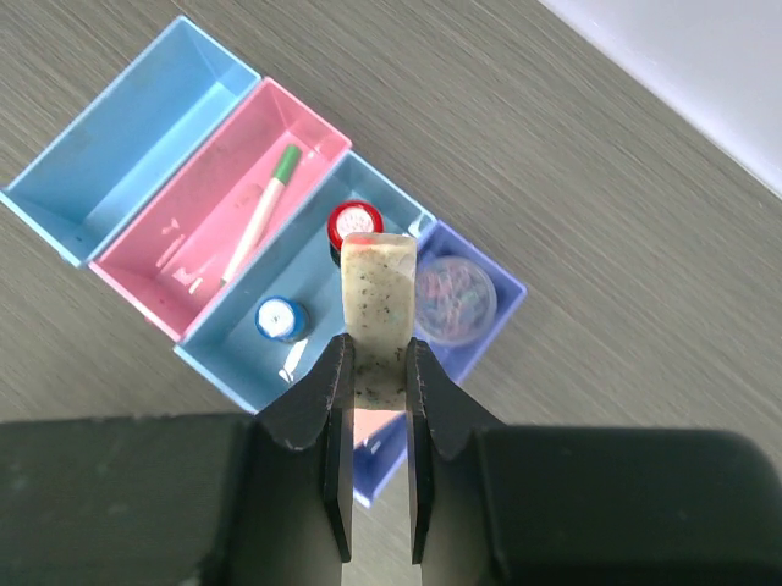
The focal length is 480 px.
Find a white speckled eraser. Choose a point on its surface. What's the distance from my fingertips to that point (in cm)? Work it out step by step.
Where the fingertips would meet: at (383, 350), depth: about 14.9 cm
White speckled eraser: at (375, 261), depth: about 12.7 cm
Ahead = object depth - fingertip depth = 12.7 - 14.9 = -2.2 cm
Right of the fingertips: about -0.2 cm
Down from the fingertips: about -2.6 cm
Straight-line distance = sqrt(ahead^2 + right^2 + down^2) = sqrt((-2.2)^2 + (-0.2)^2 + (-2.6)^2) = 3.4 cm
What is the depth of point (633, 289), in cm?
38.4
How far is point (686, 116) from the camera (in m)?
0.405
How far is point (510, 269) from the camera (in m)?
0.382
